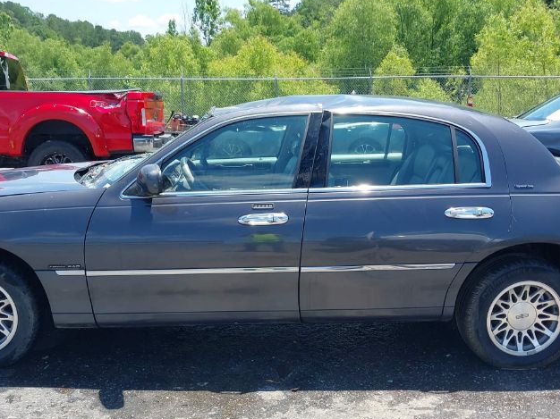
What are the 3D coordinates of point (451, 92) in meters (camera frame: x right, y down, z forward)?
(5.10, -3.49, 20.59)

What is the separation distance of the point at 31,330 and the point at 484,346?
8.88 ft

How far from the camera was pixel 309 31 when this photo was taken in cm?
4082

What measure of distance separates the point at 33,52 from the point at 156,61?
16.3 meters

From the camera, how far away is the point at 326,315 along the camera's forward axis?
4.02 metres

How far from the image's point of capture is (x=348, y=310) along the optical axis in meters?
4.01

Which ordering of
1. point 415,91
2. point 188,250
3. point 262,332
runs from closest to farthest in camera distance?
point 188,250 < point 262,332 < point 415,91

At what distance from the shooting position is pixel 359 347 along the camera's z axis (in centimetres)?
450

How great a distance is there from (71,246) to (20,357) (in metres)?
0.82

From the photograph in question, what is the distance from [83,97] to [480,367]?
25.2ft

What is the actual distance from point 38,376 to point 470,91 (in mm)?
15680

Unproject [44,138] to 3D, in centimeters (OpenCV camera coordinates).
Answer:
(-359, -108, 1043)

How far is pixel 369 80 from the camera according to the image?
1855cm

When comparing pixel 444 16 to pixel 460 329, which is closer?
pixel 460 329

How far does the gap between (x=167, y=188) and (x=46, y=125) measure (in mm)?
6904

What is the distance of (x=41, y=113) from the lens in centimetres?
1002

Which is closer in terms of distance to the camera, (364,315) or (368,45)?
(364,315)

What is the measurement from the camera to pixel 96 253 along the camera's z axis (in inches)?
154

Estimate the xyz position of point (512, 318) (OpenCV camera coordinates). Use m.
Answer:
(1.38, 0.65, 4.09)

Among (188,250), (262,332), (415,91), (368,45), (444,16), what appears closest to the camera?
(188,250)

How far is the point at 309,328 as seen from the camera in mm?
4842

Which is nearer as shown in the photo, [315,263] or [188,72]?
[315,263]

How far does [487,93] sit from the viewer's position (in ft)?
61.2
